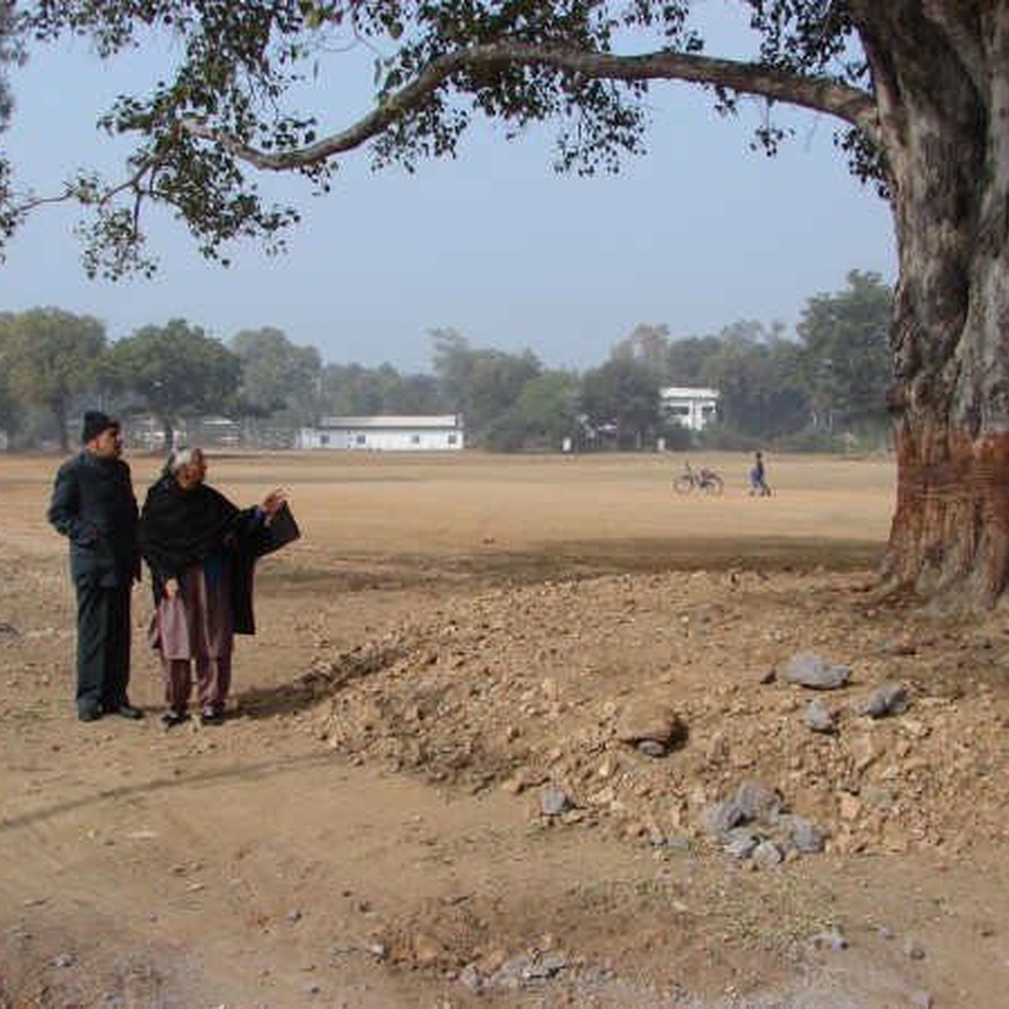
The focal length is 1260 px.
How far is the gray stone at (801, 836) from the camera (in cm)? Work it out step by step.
Opposite edges: (782, 813), (819, 852)
Real size ≈ 20.0 cm
Apparent size = √((819 - 782)² + (852 - 813)²) = 54 px
Distance from the camera = focal length × real size / apparent size = 1260 × 20.0 / 54 = 466.7 cm
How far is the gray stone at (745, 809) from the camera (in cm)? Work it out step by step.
Opposite edges: (697, 824), (779, 795)
Real size ≈ 32.9 cm
Apparent size = √((779 - 697)² + (824 - 795)²) = 87 px
Distance from the camera = focal length × real size / apparent size = 1260 × 32.9 / 87 = 476.5 cm
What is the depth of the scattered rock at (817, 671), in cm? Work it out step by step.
Opposite edges: (785, 663), (848, 683)
Real size ≈ 28.4 cm
Apparent size = √((848 - 785)² + (683 - 663)²) = 66 px
Distance from the camera = focal length × real size / apparent size = 1260 × 28.4 / 66 = 542.2 cm
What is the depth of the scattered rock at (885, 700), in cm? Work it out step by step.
Opposite edges: (856, 711), (908, 693)
Real size ≈ 22.7 cm
Apparent size = √((908 - 856)² + (711 - 693)²) = 55 px
Distance from the camera = focal length × real size / apparent size = 1260 × 22.7 / 55 = 520.0 cm
